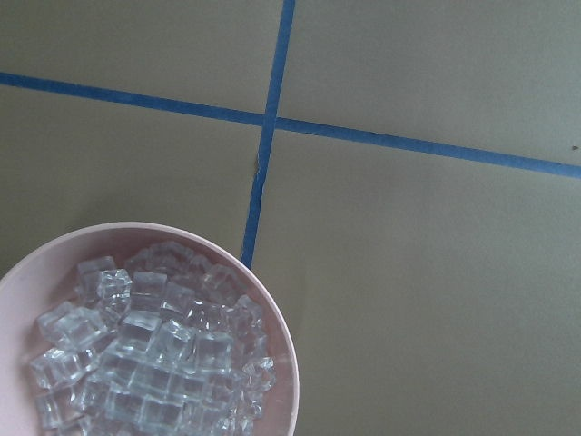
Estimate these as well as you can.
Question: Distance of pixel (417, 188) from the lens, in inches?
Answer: I'd estimate 14.0 in.

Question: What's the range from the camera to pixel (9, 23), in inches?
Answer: Depth: 13.8 in.

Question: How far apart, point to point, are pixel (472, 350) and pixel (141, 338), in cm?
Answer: I get 26.5 cm.

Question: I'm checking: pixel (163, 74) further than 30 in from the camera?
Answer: No

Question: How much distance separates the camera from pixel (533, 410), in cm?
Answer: 35.3 cm or so.

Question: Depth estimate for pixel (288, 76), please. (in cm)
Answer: About 35.5 cm.

